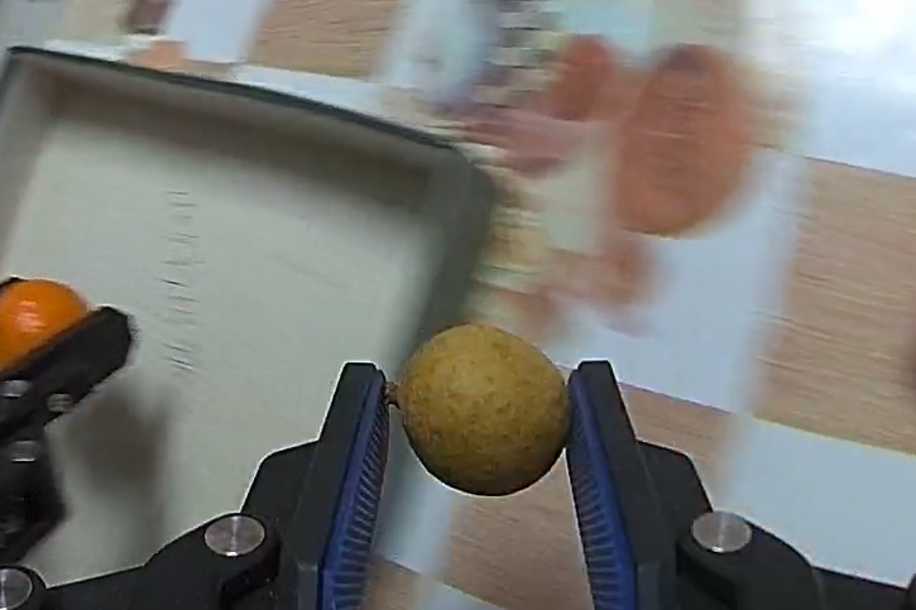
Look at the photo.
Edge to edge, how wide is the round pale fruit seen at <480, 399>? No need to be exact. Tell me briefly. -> Something like 3cm.
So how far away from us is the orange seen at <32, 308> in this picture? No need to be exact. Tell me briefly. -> Around 19cm.
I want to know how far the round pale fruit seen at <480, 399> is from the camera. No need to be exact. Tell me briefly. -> Roughly 11cm.
